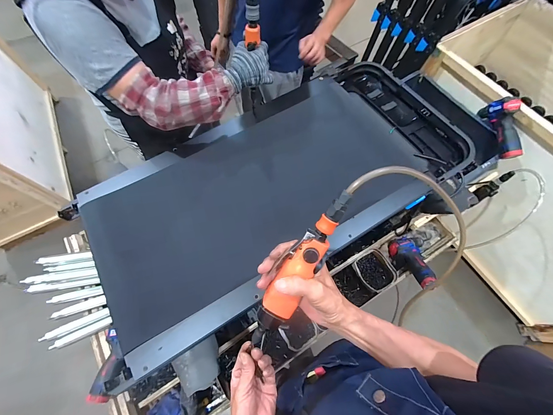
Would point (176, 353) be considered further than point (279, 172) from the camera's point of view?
No

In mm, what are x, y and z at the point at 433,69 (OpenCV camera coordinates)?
(648, -570, 1037)

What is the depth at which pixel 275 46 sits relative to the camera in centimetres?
102.9

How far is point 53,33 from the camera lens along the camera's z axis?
509mm

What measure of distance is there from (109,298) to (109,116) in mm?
586

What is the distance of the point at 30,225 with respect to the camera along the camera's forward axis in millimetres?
1416

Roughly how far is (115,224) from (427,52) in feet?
4.106

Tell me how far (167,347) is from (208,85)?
592 millimetres

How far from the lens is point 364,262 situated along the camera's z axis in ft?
2.816

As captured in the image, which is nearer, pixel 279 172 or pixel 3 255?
pixel 279 172

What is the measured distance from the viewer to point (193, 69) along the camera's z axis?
92.0 centimetres

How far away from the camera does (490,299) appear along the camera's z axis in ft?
4.489

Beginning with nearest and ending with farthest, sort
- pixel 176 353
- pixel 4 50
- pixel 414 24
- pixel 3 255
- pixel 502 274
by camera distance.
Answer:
pixel 176 353 → pixel 414 24 → pixel 502 274 → pixel 3 255 → pixel 4 50

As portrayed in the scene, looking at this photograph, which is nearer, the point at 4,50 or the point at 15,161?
the point at 15,161

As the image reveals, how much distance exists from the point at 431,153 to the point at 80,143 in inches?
86.91

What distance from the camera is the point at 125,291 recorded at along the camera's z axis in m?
0.544

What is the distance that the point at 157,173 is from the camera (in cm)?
64.9

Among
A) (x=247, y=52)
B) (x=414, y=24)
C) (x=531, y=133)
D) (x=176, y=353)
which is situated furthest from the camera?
(x=414, y=24)

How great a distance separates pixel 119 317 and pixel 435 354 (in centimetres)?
59.0

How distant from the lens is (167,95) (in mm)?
575

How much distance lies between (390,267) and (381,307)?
2.488 ft

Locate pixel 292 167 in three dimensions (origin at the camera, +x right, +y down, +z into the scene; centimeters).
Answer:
(4.4, -10.8, 68.4)

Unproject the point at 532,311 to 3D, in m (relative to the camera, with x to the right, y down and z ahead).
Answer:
(1.240, 0.504, 1.214)
